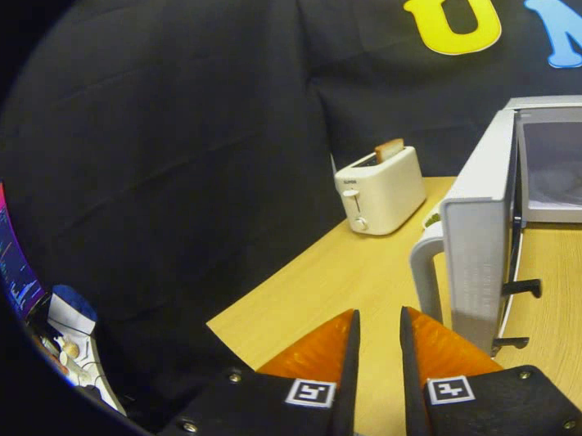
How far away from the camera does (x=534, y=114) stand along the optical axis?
234 mm

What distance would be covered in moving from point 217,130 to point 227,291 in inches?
23.45

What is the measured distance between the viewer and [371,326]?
0.348 metres

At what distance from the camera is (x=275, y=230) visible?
3.137 ft

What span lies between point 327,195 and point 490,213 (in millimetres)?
972

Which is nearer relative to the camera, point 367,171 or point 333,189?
point 367,171

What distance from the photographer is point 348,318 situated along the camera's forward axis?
0.426 feet

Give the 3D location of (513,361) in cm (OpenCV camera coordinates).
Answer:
(22.3, 19.5, 17.8)

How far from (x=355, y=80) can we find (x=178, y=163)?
68.2 cm

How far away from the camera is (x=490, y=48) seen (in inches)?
18.03

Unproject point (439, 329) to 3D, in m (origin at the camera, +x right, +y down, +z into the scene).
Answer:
(0.064, 0.062, 0.101)

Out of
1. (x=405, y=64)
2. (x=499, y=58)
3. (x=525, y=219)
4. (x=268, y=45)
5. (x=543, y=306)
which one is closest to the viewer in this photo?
(x=543, y=306)

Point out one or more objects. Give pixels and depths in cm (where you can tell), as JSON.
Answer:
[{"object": "cream toaster", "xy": [381, 188], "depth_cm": 51.7}, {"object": "door handle", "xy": [426, 270]}, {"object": "screen", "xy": [8, 253]}]

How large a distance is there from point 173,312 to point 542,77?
4.579ft

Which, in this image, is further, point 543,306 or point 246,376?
point 543,306

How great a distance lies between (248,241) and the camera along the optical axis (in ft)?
2.979

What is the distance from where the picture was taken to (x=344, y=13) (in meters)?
0.712

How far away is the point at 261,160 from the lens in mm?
890
